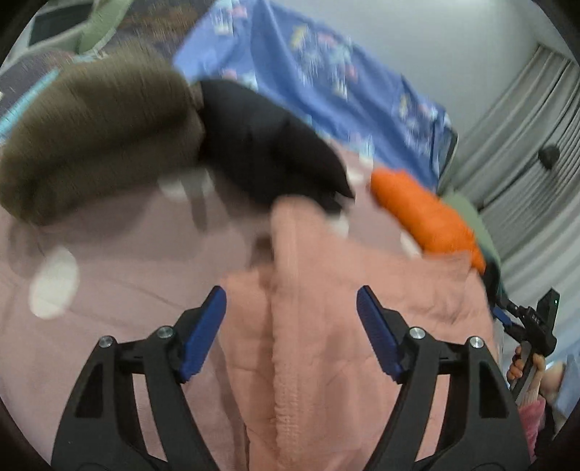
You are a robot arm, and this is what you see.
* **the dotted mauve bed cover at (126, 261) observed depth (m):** 0.14
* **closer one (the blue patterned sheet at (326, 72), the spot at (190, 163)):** spot at (190, 163)
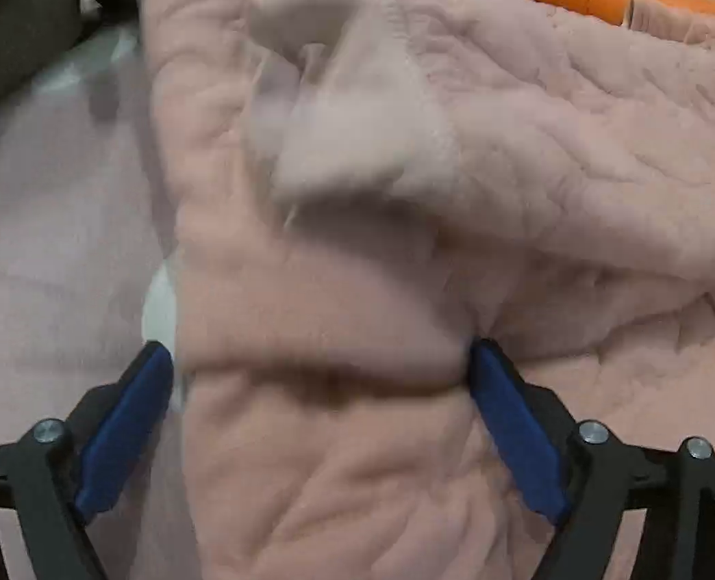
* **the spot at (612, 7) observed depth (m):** 0.29
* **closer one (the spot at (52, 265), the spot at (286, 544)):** spot at (286, 544)
